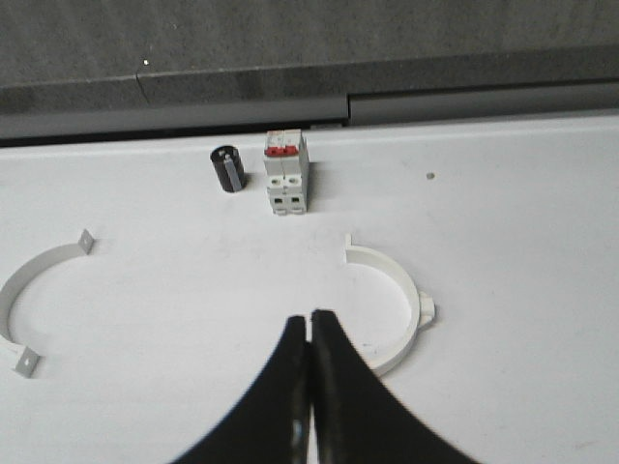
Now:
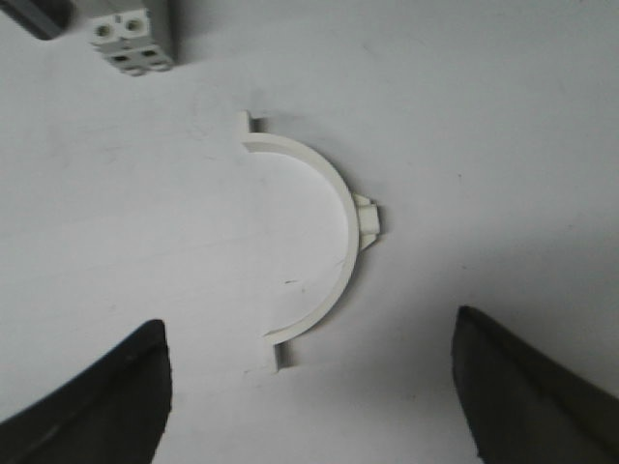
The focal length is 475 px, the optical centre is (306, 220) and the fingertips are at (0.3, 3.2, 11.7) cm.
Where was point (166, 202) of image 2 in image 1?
[286, 285]
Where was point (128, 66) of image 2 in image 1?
[279, 207]
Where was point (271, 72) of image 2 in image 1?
[367, 221]
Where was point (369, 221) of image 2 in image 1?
[428, 305]
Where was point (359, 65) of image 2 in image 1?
[424, 223]
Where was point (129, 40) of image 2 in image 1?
[288, 188]
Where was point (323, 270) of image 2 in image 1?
[391, 340]
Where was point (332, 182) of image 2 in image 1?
[402, 285]
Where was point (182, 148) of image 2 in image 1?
[302, 255]
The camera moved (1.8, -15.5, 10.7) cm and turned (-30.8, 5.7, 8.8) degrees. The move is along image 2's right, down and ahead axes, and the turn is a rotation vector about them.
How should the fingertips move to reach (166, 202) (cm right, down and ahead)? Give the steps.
Same point in image 1: (286, 285)
Lens distortion: small
Without the rotation = (286, 285) rotated by (30.8, -5.7, -8.8) degrees = (224, 25)
Shift in y = 25 - 202 = -177 px
Pixels from centre = 25 - 220 = -195 px
Depth = (focal length × move down - pixels from centre × move ahead) / shift = (475 × (-15.5) - (-195) × 10.7) / (-177) = (-7362.5 - (-2086.5)) / (-177) = -5276 / (-177) = 29.8 cm
Right of the camera = (x - centre x) × depth / focal length = (166 - 306) × 29.8 / 475 = -8.8 cm
Down from the camera = (y - centre y) × depth / focal length = (202 - 220) × 29.8 / 475 = -1.1 cm
Offset = (right, down, depth) - fingertips = (-8.8, -1.1, 29.8) - (0.3, 3.2, 11.7) = (-9.1, -4.3, 18.1) cm
Would the fingertips close on that exact spot? no
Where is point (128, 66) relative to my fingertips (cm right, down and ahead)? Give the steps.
Same point in image 1: (279, 207)
Lens distortion: small
Without the rotation = (279, 207) rotated by (30.8, -5.7, -8.8) degrees = (196, -72)
Shift in y = -72 - 66 = -138 px
Pixels from centre = -72 - 220 = -292 px
Depth = (focal length × move down - pixels from centre × move ahead) / shift = (475 × (-15.5) - (-292) × 10.7) / (-138) = (-7362.5 - (-3124.4)) / (-138) = -4238.1 / (-138) = 30.7 cm
Right of the camera = (x - centre x) × depth / focal length = (128 - 306) × 30.7 / 475 = -11.5 cm
Down from the camera = (y - centre y) × depth / focal length = (66 - 220) × 30.7 / 475 = -10.0 cm
Offset = (right, down, depth) - fingertips = (-11.5, -10.0, 30.7) - (0.3, 3.2, 11.7) = (-11.8, -13.2, 19.0) cm
Would the fingertips close on that exact spot? no
